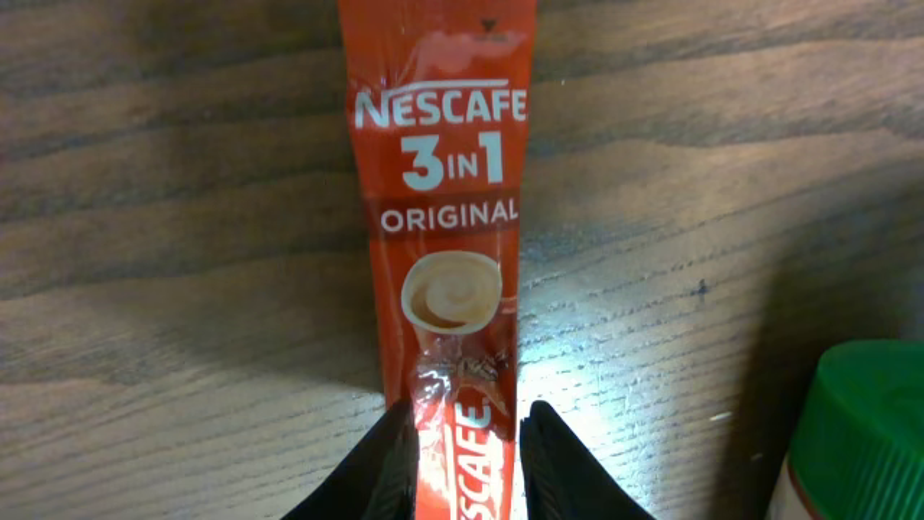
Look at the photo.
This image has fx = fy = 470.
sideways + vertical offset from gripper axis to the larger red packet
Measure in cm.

left by 0.3, up by 6.9

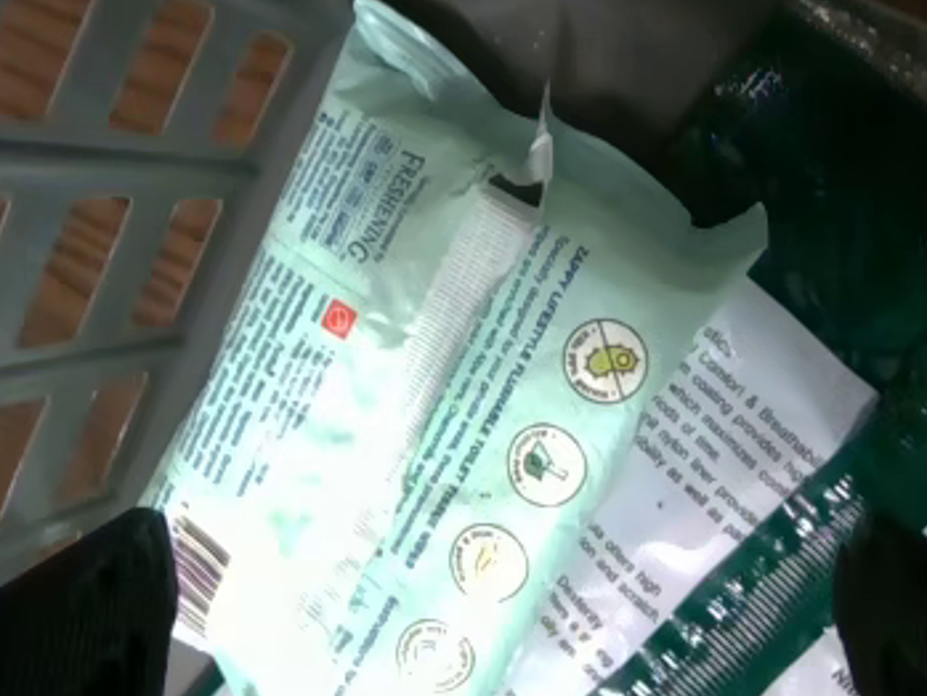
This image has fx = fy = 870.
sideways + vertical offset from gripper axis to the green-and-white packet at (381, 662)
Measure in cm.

left by 1.9, down by 5.5

